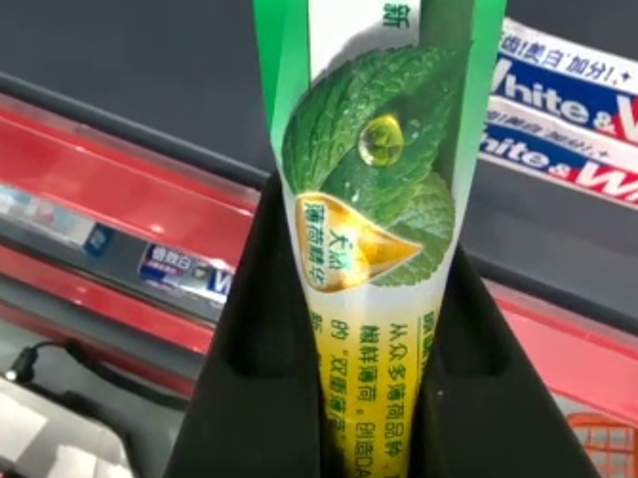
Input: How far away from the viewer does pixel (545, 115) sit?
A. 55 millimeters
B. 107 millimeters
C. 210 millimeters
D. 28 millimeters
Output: C. 210 millimeters
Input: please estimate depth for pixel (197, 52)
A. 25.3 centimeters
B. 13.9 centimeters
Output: A. 25.3 centimeters
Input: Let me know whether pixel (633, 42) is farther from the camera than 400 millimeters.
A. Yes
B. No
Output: B. No
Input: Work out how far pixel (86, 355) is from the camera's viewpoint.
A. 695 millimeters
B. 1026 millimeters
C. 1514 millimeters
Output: B. 1026 millimeters
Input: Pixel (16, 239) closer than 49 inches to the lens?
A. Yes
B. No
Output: A. Yes
